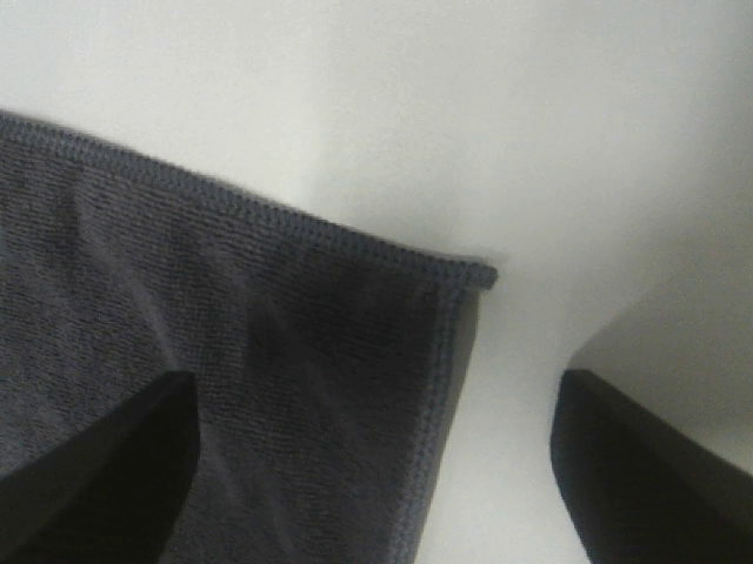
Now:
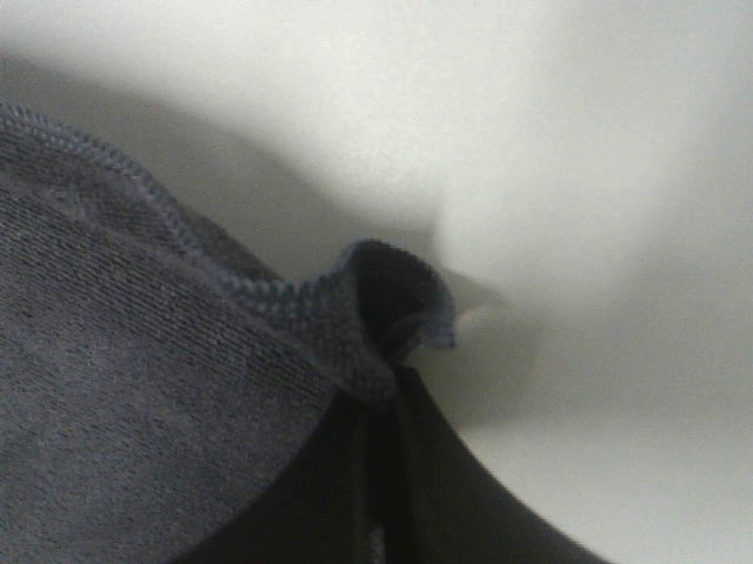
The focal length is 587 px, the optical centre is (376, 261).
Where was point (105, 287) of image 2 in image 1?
out of view
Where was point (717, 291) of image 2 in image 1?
[424, 238]
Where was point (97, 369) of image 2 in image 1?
out of view
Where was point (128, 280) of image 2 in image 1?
out of view
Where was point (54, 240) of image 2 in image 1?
out of view
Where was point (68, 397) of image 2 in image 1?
out of view
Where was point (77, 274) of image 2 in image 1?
out of view
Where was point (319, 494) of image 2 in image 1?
on the gripper
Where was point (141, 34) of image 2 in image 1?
out of view
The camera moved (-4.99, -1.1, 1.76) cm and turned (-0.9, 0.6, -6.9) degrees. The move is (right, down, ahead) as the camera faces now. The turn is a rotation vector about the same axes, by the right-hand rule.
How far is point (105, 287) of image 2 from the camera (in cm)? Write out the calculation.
In image 1: out of view, so can't triangulate
Estimated depth ≈ 13.0 cm
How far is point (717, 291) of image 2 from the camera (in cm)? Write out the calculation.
In image 1: (424, 238)
Lens distortion: small
Corrected for the turn = (424, 238) rotated by (0.9, -0.6, 6.9) degrees = (421, 234)
Parallax in x = 421 - 717 = -296 px
Pixels from centre = 421 - 376 = 45 px
Depth = (focal length · move right - pixels from centre · move ahead) / parallax = (587 · (-4.99) - 45 · 1.76) / (-296) = (-2929.13 - 79.2) / (-296) = -3008.33 / (-296) = 10.2 cm
